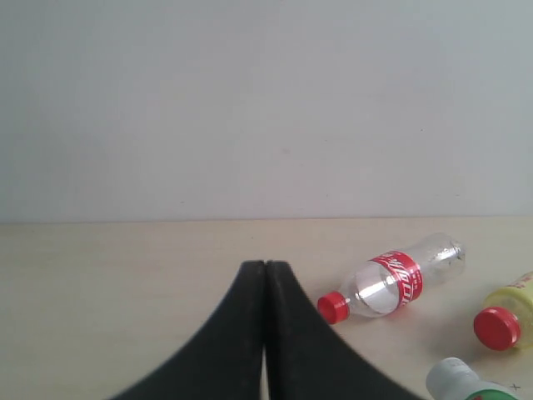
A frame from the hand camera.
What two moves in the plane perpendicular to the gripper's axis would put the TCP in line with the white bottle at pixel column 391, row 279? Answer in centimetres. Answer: Right: 13.9 centimetres and down: 19.0 centimetres.
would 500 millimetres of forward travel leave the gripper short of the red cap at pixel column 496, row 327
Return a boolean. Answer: False
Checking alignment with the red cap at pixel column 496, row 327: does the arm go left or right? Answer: Right.
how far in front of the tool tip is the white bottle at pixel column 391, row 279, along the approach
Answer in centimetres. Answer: Roughly 28.9 centimetres.
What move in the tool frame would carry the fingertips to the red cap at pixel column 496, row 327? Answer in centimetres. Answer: Right: 23.2 centimetres, down: 21.1 centimetres and forward: 23.8 centimetres.
